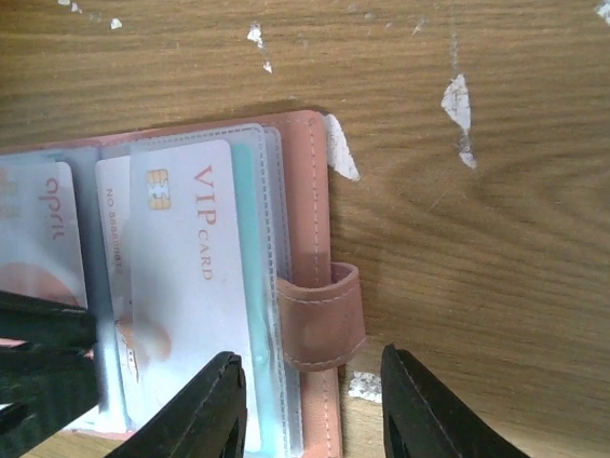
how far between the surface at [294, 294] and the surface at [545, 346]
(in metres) approx 0.064 m
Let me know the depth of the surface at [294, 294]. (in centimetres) Approximately 10.5 cm.
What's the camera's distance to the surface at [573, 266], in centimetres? Roughly 9.9 cm from the viewpoint.
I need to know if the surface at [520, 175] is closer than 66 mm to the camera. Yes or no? No
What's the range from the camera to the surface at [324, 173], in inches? Close to 4.6 in.
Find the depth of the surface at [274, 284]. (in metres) I'd estimate 0.109 m.
